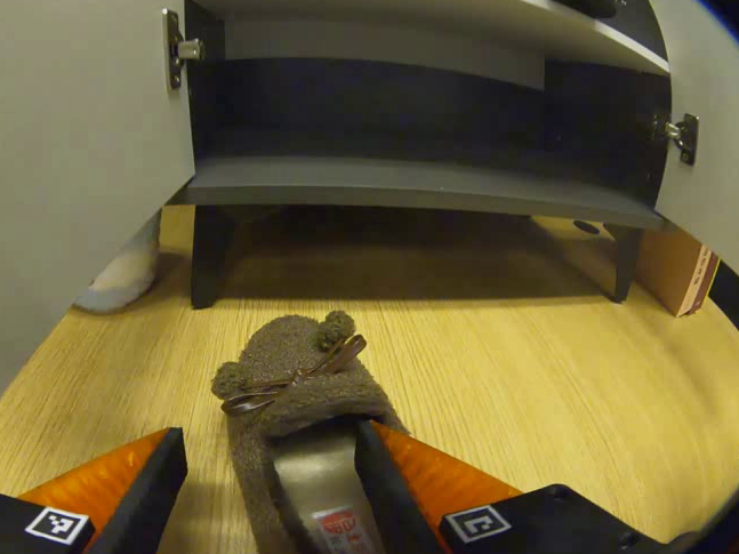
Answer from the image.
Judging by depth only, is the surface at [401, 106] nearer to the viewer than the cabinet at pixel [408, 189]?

No.

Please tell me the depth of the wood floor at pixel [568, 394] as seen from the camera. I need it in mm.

297 millimetres.

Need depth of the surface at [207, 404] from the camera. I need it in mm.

241 millimetres.

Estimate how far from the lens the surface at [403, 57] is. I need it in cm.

48.4 centimetres.

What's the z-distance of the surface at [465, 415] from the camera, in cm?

27.1 centimetres.

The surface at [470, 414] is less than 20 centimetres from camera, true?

No.

